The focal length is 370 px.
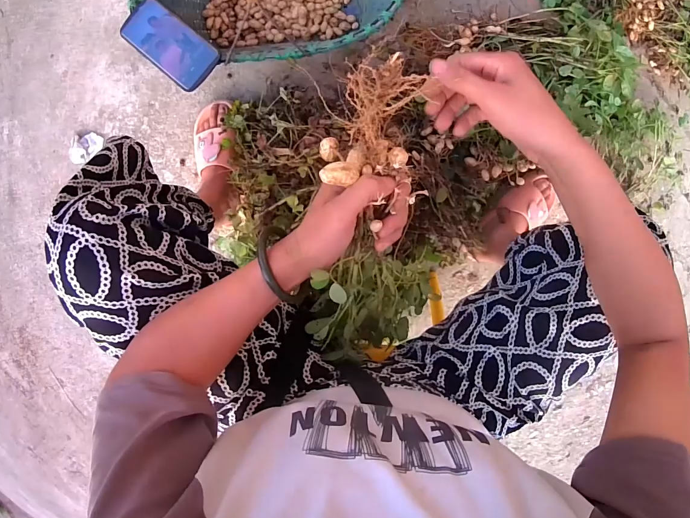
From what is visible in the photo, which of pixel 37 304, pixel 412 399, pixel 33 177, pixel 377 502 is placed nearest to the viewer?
pixel 377 502

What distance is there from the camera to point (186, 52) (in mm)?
450

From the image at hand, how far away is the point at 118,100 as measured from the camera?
0.675m

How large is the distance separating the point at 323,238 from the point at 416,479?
19.9 cm

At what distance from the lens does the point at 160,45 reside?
43.6cm

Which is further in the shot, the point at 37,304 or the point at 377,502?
the point at 37,304

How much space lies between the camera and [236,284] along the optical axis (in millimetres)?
315

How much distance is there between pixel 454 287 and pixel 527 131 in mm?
652

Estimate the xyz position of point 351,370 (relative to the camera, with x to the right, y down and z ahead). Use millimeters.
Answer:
(8, 142, 460)

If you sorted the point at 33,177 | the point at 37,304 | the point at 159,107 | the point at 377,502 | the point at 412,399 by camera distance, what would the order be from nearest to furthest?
the point at 377,502
the point at 412,399
the point at 159,107
the point at 33,177
the point at 37,304

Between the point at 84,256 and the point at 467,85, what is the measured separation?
0.352 meters

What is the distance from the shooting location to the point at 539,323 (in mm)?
408

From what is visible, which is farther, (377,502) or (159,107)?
(159,107)

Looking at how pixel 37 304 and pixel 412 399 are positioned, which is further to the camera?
pixel 37 304

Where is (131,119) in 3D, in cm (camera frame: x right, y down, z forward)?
(-48.4, -29.7, 69.2)

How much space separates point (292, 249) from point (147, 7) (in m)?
0.451

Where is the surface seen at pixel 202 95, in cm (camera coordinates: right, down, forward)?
(-30.1, -32.9, 67.6)

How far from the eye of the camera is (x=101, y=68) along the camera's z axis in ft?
2.100

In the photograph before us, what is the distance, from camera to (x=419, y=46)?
622 millimetres

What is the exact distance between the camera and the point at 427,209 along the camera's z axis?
2.171 feet

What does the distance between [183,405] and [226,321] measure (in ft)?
0.275

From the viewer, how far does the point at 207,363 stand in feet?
1.014

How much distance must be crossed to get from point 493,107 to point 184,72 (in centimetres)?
44.3
